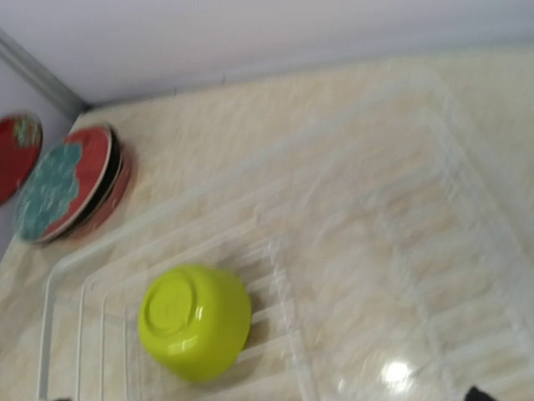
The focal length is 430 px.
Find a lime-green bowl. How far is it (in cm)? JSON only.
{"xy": [195, 313], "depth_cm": 34.8}
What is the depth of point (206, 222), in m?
0.503
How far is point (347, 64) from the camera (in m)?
0.525
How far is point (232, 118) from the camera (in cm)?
58.2
